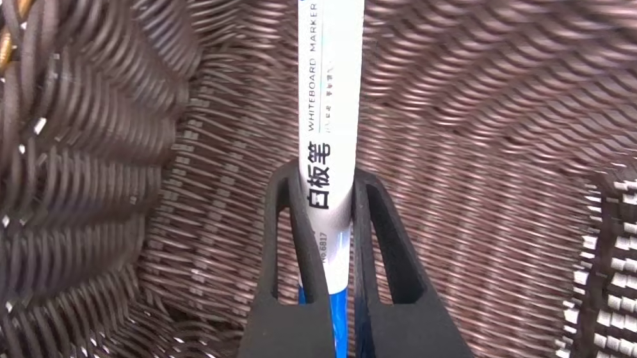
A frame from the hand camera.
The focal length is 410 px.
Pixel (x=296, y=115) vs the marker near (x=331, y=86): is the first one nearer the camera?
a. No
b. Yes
a. No
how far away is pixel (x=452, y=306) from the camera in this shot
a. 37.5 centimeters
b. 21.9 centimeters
b. 21.9 centimeters
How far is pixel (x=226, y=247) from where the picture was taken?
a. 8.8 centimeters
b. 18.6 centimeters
b. 18.6 centimeters
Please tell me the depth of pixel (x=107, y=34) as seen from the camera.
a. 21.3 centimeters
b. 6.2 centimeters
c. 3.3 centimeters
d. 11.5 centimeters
d. 11.5 centimeters
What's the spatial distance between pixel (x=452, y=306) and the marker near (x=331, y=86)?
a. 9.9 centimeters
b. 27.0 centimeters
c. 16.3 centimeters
c. 16.3 centimeters
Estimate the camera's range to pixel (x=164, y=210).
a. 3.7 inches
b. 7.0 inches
b. 7.0 inches
